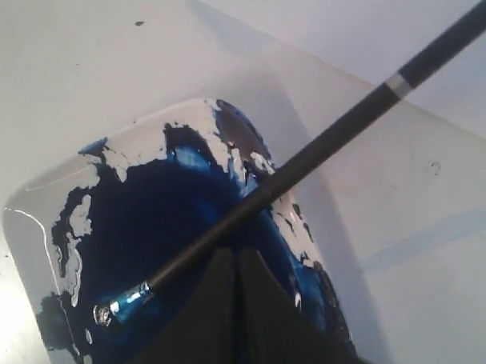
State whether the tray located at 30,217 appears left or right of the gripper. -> left
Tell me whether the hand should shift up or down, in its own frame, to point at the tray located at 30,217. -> down
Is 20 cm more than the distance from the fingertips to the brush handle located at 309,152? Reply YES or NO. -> YES
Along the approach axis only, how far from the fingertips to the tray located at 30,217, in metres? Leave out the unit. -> 0.177
